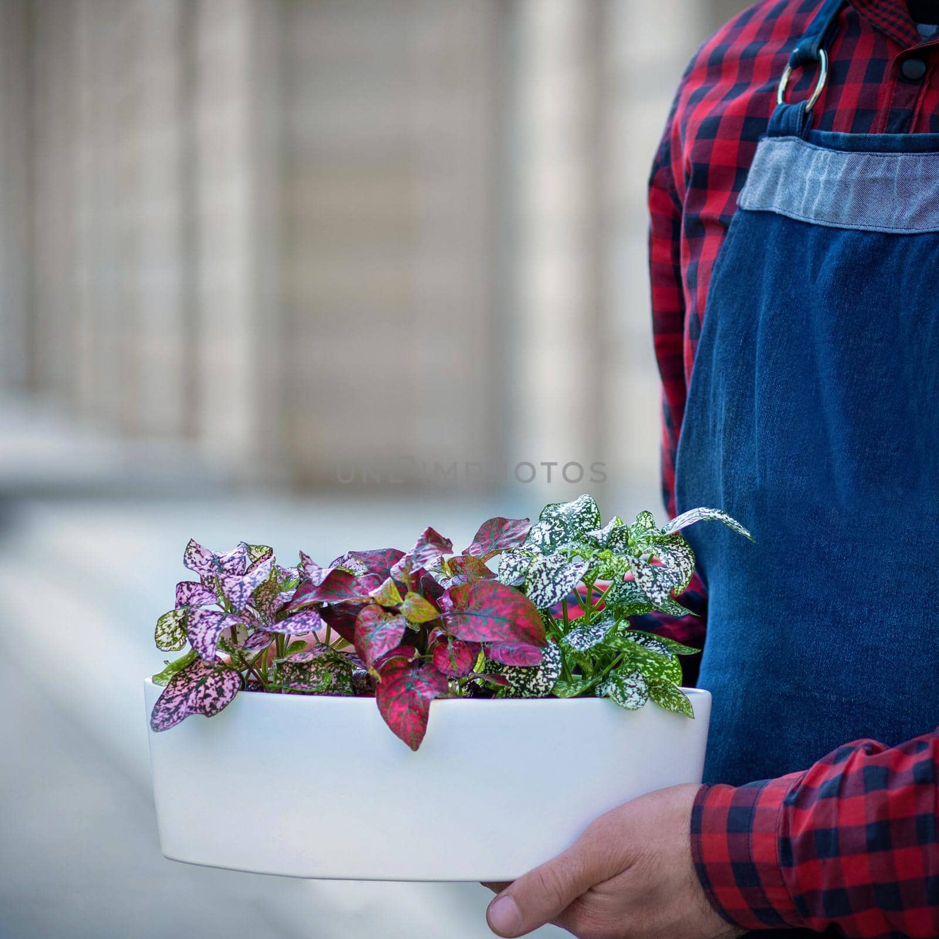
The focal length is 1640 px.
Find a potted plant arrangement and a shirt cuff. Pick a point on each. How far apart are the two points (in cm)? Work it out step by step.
Potted plant arrangement: pixel (441, 688), depth ≈ 97.9 cm
Shirt cuff: pixel (744, 852), depth ≈ 98.0 cm
Offset across the image ≈ 20.6 cm
Depth offset = 98.0 - 97.9 = 0.1 cm
Straight-line distance = √(offset across the image² + depth offset²) = √(20.6² + 0.1²) = 20.6 cm
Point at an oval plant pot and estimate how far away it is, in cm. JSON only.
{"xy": [398, 791], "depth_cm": 98.4}
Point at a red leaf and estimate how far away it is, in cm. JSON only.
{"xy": [493, 614], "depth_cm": 99.7}
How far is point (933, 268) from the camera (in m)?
1.107
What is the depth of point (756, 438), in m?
1.179
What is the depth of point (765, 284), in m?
1.184
